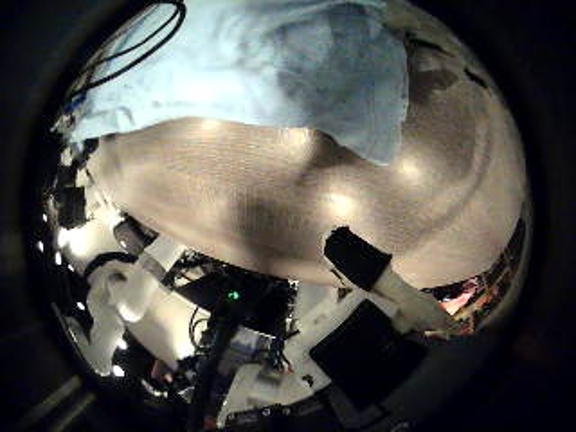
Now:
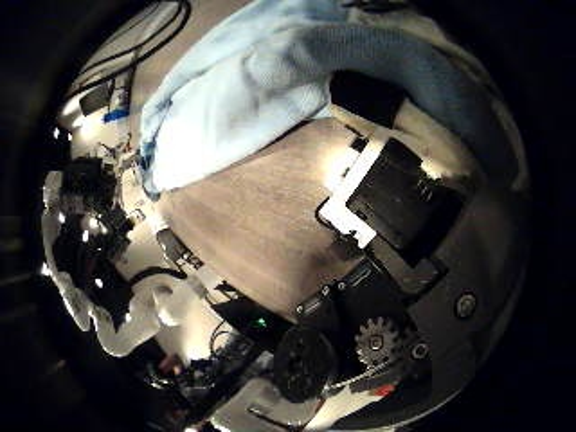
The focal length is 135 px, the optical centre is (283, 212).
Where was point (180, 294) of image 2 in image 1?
[137, 280]
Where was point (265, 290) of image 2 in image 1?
[219, 223]
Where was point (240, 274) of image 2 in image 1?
[184, 212]
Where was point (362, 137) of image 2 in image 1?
moved
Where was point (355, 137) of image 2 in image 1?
moved
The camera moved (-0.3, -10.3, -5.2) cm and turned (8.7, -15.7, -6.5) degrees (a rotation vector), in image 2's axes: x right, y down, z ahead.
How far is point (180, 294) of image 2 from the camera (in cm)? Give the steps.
Same point in image 1: (137, 280)
Lens distortion: too large to triangulate
Depth by eye ≈ 33.8 cm
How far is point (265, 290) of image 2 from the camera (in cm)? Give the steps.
Same point in image 1: (219, 223)
Lens distortion: too large to triangulate
Depth by eye ≈ 21.1 cm
